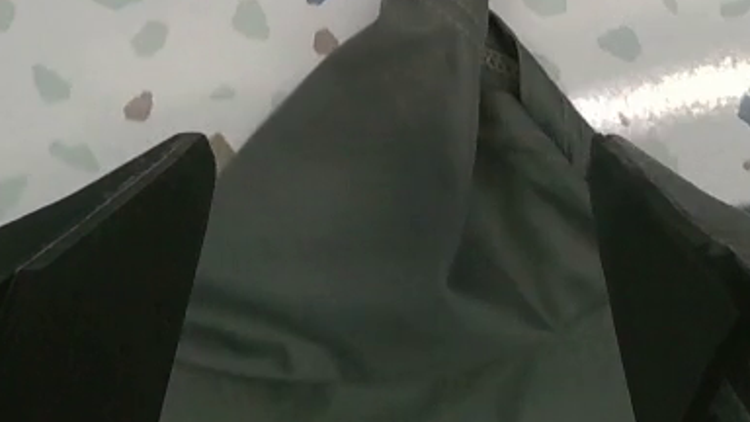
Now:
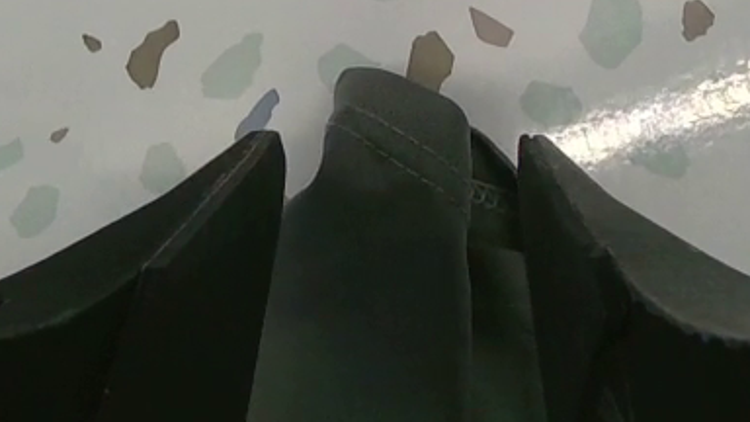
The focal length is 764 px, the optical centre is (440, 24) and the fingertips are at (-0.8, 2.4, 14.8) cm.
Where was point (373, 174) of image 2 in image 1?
[417, 22]
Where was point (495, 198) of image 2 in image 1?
[497, 61]
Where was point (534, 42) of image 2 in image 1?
out of view
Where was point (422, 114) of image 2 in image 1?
out of view
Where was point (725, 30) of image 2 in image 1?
out of view
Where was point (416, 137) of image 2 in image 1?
[451, 0]
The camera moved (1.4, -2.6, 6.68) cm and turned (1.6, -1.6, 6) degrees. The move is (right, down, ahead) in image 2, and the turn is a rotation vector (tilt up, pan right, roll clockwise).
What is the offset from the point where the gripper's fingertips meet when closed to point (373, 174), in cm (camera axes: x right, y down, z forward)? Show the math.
Same point in image 1: (417, 22)
Lens distortion: small
With the camera's turn undone = (417, 22) rotated by (-1.6, 1.6, -6) degrees = (439, 45)
Parallax in y = 45 - 174 = -129 px
Pixels from centre = 45 - 24 = 21 px
Depth = (focal length * move down - pixels from centre * move ahead) / parallax = (764 * (-2.6) - 21 * 6.68) / (-129) = (-1986.4 - 140.28) / (-129) = -2126.68 / (-129) = 16.5 cm
Right of the camera = (x - centre x) * depth / focal length = (373 - 440) * 16.5 / 764 = -1.4 cm
Down from the camera = (y - centre y) * depth / focal length = (174 - 24) * 16.5 / 764 = 3.2 cm
From the fingertips = (right, down, depth) - fingertips = (-1.4, 3.2, 16.5) - (-0.8, 2.4, 14.8) = (-0.6, 0.8, 1.7) cm
Would the fingertips close on that exact spot? maybe
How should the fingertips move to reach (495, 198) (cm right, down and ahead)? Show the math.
Same point in image 1: (497, 61)
Lens distortion: small
With the camera's turn undone = (497, 61) rotated by (-1.6, 1.6, -6) degrees = (523, 75)
Parallax in y = 75 - 198 = -123 px
Pixels from centre = 75 - 24 = 51 px
Depth = (focal length * move down - pixels from centre * move ahead) / parallax = (764 * (-2.6) - 51 * 6.68) / (-123) = (-1986.4 - 340.68) / (-123) = -2327.08 / (-123) = 18.9 cm
Right of the camera = (x - centre x) * depth / focal length = (495 - 440) * 18.9 / 764 = 1.4 cm
Down from the camera = (y - centre y) * depth / focal length = (198 - 24) * 18.9 / 764 = 4.3 cm
From the fingertips = (right, down, depth) - fingertips = (1.4, 4.3, 18.9) - (-0.8, 2.4, 14.8) = (2.2, 1.9, 4.1) cm
Would the fingertips close on that exact spot? no
